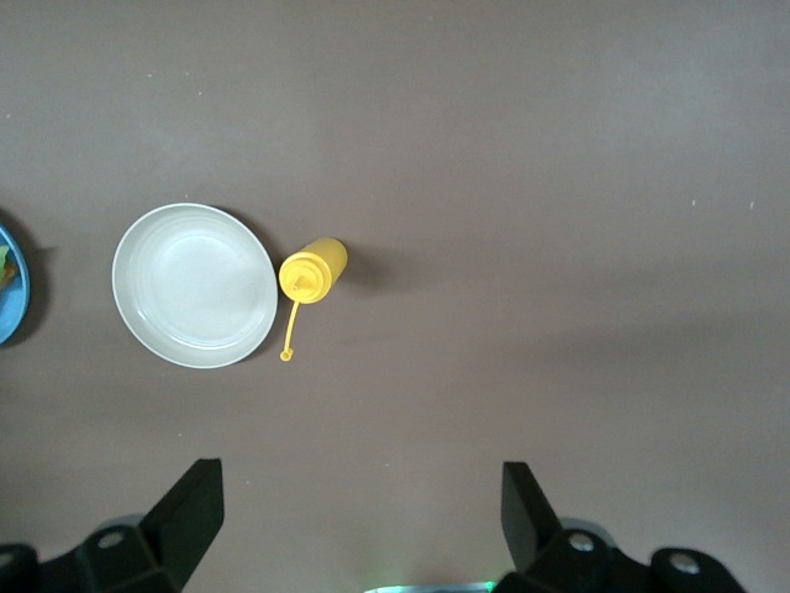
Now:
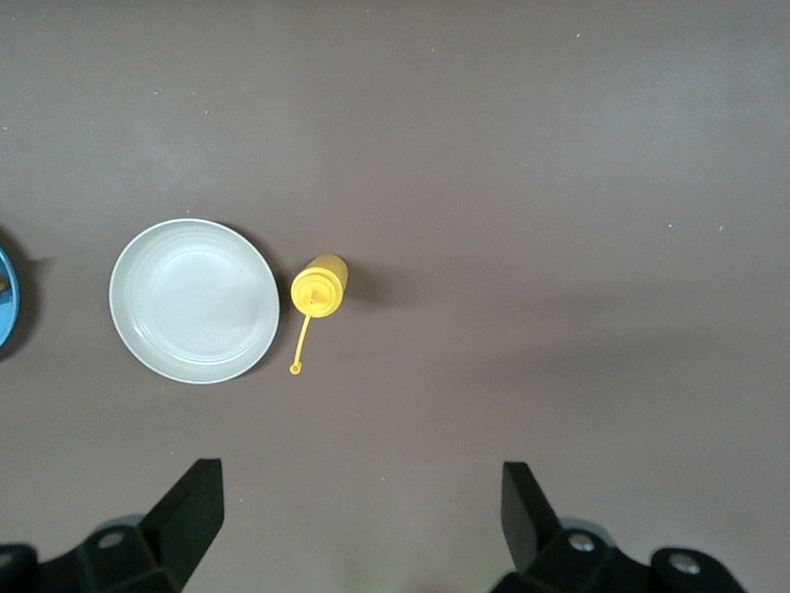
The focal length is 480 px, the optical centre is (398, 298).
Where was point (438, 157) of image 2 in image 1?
[439, 134]
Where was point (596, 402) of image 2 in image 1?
[610, 390]
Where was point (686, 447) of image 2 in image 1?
[709, 440]
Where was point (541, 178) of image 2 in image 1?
[550, 153]
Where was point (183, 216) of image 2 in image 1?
[179, 201]
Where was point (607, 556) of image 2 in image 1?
on the gripper
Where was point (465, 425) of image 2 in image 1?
[472, 413]
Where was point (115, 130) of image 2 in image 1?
[112, 114]
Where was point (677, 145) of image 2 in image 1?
[702, 113]
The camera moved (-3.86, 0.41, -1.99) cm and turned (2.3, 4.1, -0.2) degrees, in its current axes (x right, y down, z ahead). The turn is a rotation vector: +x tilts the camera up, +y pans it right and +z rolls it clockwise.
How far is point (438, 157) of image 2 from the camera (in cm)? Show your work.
Same point in image 1: (439, 134)
Lens distortion: small
With the camera's turn undone = (439, 134) rotated by (-2.3, -4.1, 0.2) degrees = (405, 156)
Shift in x = 405 − 438 = -33 px
Pixels from centre = 405 − 398 = 7 px
Depth = (focal length × move right − pixels from centre × move ahead) / shift = (480 × (-3.86) − 7 × (-1.99)) / (-33) = (-1852.8 − (-13.93)) / (-33) = -1838.87 / (-33) = 55.7 cm
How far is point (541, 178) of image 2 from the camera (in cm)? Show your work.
Same point in image 1: (550, 153)
Lens distortion: small
With the camera's turn undone = (550, 153) rotated by (-2.3, -4.1, 0.2) degrees = (512, 177)
Shift in x = 512 − 541 = -29 px
Pixels from centre = 512 − 398 = 114 px
Depth = (focal length × move right − pixels from centre × move ahead) / shift = (480 × (-3.86) − 114 × (-1.99)) / (-29) = (-1852.8 − (-226.86)) / (-29) = -1625.94 / (-29) = 56.1 cm
